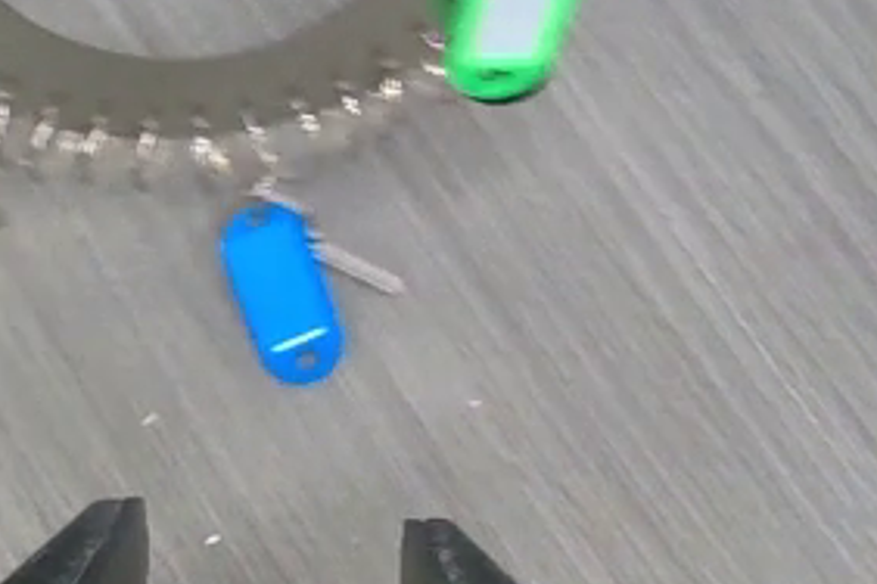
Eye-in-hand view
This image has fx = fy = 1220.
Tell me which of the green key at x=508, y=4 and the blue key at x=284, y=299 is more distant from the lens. I'd go with the blue key.
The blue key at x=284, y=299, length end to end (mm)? 48 millimeters.
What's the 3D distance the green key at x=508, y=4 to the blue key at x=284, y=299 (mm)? Close to 95 millimeters.
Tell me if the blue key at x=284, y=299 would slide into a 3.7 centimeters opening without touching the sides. yep
